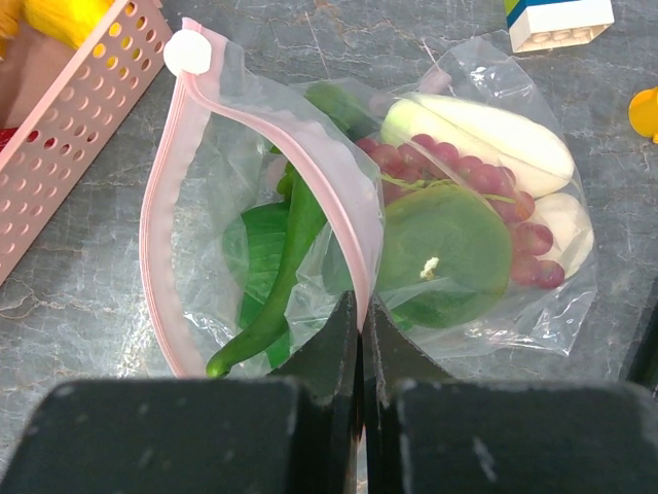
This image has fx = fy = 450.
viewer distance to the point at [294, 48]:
13.0 inches
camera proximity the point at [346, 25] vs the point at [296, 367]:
the point at [296, 367]
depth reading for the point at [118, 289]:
12.7 inches
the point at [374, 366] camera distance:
3.3 inches
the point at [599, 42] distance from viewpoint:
13.1 inches
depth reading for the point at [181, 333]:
8.4 inches
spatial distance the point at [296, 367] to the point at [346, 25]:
12.2 inches
